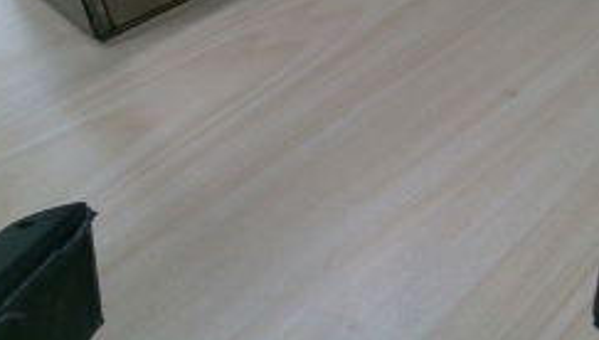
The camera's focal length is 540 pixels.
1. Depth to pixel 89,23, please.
Looks like 0.243 m.
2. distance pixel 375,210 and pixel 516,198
Roughly 0.047 m.
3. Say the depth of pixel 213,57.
Pixel 213,57 sits about 0.239 m away.
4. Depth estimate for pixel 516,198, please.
It's 0.179 m away.
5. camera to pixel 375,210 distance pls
0.178 m from the camera.
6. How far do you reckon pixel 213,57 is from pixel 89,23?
Best guess: 0.060 m.
